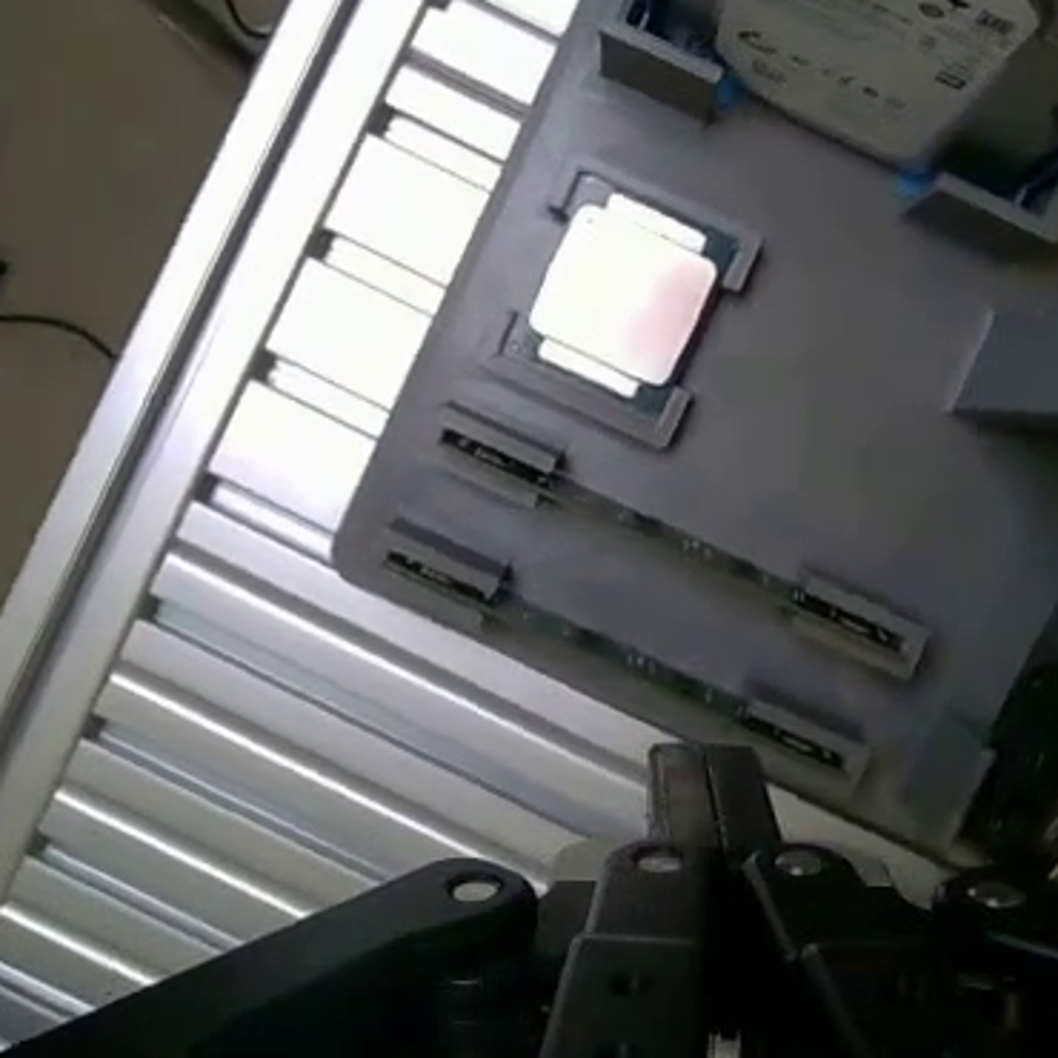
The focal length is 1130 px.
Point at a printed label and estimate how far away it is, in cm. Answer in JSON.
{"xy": [859, 24], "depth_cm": 23.7}
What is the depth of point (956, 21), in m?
0.217
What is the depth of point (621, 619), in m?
0.322
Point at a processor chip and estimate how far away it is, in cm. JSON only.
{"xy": [630, 281], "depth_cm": 30.5}
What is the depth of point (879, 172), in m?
0.315
